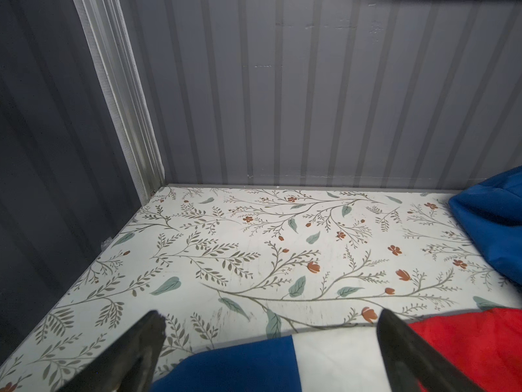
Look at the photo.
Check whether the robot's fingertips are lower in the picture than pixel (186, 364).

no

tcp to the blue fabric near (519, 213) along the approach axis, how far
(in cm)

about 18.2 centimeters

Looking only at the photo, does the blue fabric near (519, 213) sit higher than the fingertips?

yes

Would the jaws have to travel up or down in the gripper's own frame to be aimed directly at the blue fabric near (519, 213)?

down

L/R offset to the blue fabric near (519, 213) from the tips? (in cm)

right: 32.7 centimeters

